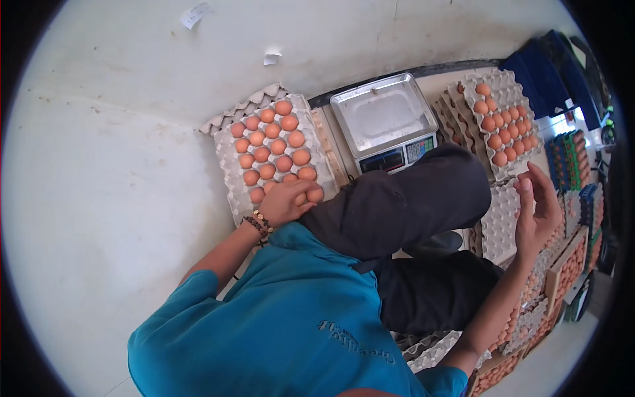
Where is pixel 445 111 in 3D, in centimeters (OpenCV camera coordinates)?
(43.0, -26.4, 52.2)

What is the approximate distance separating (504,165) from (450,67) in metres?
0.543

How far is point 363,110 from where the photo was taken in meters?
0.638

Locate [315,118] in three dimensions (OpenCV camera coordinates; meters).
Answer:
(0.007, -0.216, 0.571)

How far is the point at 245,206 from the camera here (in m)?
0.538

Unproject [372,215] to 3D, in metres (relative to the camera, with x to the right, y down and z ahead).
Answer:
(0.097, 0.038, 0.326)

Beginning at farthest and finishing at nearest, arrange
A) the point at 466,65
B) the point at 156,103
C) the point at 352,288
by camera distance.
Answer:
1. the point at 466,65
2. the point at 156,103
3. the point at 352,288

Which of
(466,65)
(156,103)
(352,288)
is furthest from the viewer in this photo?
(466,65)

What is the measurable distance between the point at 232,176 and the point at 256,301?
42.8 cm

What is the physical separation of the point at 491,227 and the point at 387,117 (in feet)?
1.861

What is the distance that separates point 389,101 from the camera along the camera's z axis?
2.027ft

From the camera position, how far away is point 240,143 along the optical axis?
0.512 metres

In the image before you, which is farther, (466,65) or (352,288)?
(466,65)

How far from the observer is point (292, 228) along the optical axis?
1.337 ft

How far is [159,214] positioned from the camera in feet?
1.103

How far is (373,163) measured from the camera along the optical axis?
68.3 centimetres

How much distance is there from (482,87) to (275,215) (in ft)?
2.103

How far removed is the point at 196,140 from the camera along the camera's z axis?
56.1 cm

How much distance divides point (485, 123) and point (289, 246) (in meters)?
0.574

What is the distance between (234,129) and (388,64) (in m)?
0.542

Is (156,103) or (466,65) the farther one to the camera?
(466,65)

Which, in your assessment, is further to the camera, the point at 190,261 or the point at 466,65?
the point at 466,65

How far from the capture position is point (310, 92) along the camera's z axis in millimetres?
631
